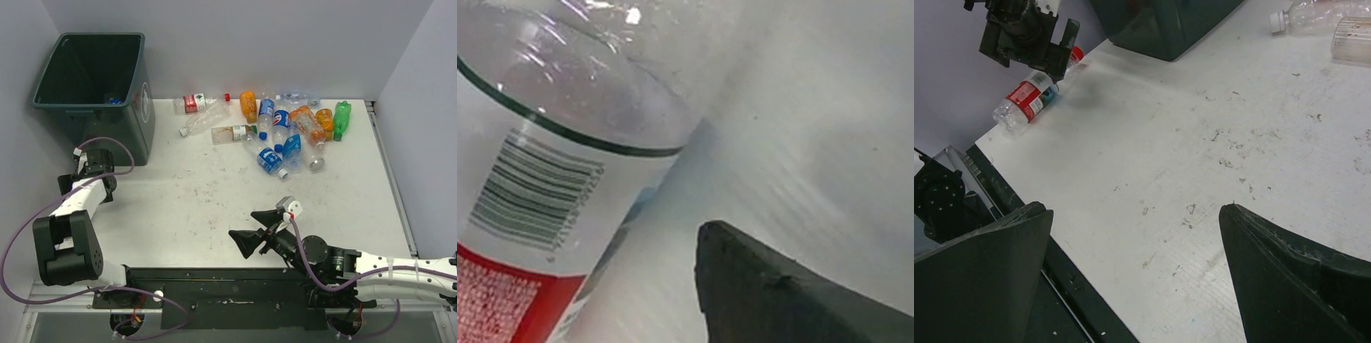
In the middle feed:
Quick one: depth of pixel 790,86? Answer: 0.190 m
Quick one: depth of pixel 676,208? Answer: 0.209 m
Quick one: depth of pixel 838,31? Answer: 0.183 m
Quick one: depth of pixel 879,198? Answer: 0.188 m
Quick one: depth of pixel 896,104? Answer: 0.182 m
